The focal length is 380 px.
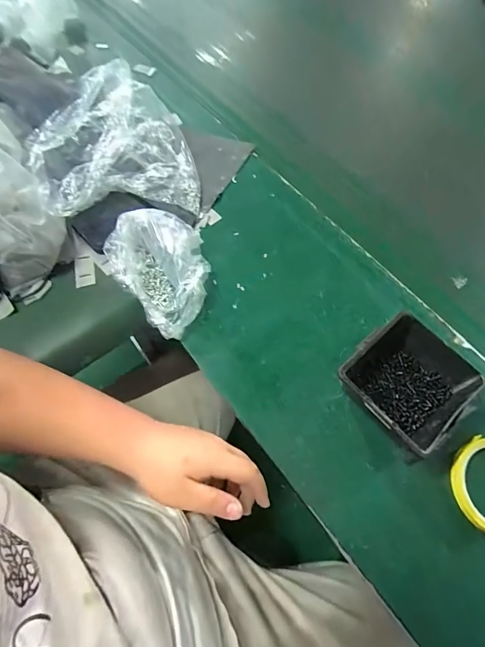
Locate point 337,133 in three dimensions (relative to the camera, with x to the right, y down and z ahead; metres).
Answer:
(0.347, -0.694, 1.355)

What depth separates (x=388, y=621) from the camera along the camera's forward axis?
0.513 meters

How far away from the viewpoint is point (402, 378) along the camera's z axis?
0.445 m

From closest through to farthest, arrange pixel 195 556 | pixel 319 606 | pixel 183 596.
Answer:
pixel 183 596
pixel 195 556
pixel 319 606

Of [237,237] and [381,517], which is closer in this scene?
[381,517]

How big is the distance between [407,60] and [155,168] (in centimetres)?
94.3

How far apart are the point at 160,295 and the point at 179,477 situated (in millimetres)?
236

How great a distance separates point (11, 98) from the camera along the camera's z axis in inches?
20.21

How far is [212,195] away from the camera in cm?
58.1

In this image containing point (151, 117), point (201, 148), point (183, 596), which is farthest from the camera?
point (201, 148)

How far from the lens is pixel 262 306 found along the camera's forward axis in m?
0.502

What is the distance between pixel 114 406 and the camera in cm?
39.8

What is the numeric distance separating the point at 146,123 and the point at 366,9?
75.3cm

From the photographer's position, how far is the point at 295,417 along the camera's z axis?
0.446 metres

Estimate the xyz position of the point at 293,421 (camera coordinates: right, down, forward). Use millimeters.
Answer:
(60, 115, 443)

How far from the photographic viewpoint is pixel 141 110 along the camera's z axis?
0.582 metres

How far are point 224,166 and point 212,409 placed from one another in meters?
0.409

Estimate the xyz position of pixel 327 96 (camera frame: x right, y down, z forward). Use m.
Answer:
(0.285, -0.760, 1.241)

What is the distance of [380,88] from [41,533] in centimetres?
140.7

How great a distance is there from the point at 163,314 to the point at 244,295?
11.0cm

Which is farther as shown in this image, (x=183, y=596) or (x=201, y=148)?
(x=201, y=148)

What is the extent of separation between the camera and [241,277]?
0.514 m

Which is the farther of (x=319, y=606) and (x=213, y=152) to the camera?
(x=213, y=152)
